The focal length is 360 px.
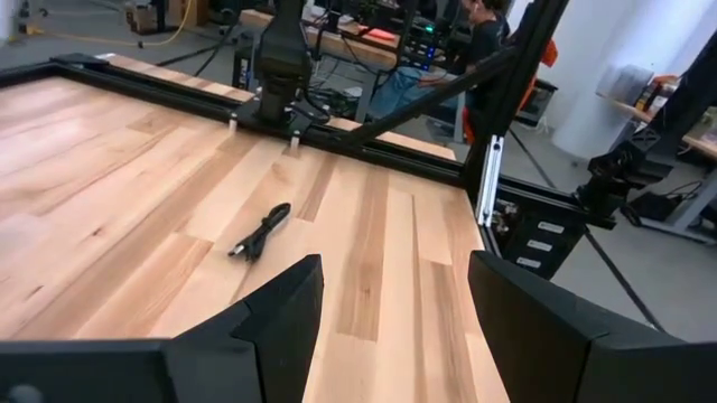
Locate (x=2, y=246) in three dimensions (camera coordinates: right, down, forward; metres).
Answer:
(-0.302, 0.035, 0.302)

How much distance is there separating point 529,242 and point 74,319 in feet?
2.191

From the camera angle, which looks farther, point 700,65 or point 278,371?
point 700,65

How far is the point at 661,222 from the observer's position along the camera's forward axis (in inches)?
121.52

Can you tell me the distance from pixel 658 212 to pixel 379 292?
12.183 feet

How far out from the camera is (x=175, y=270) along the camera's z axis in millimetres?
329

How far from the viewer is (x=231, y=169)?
1.646 feet

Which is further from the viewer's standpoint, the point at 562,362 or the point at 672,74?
the point at 672,74

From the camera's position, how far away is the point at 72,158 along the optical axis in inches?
16.86

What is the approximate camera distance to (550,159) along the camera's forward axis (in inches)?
151.81

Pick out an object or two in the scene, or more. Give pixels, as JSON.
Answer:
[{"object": "black cable", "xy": [260, 233]}]

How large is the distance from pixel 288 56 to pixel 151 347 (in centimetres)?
57.8

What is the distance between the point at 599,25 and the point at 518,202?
13.666ft

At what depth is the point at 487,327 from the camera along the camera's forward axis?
92mm

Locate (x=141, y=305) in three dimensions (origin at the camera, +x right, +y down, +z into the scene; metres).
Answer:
(-0.178, 0.081, 0.291)

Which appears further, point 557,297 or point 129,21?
point 129,21

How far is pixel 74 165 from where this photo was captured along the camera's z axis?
419 millimetres

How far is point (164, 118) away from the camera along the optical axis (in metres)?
0.579
